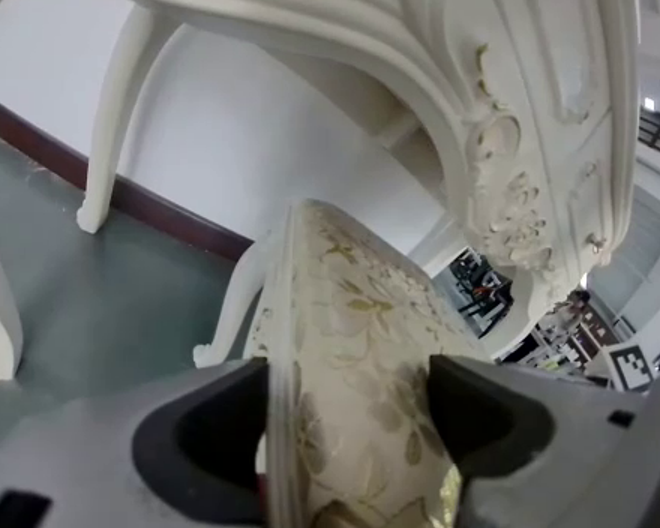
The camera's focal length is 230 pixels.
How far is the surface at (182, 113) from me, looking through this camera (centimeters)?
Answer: It's 40.7cm away.
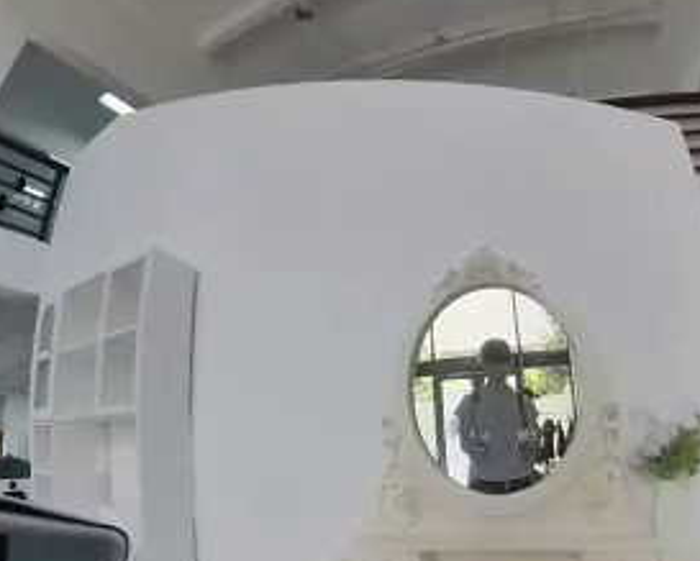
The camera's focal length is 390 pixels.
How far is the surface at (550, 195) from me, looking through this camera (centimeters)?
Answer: It's 105.8cm away.
